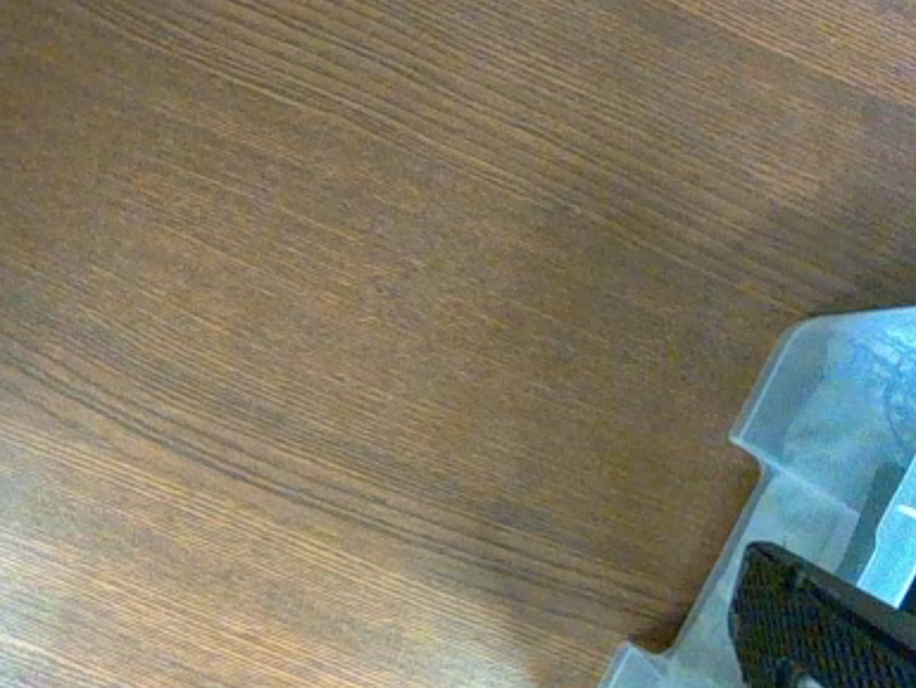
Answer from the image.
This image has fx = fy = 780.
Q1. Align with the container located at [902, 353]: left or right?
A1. Right

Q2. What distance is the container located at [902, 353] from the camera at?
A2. About 268 mm

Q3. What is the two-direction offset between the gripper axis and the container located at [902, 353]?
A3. 189 mm to the right, 57 mm down

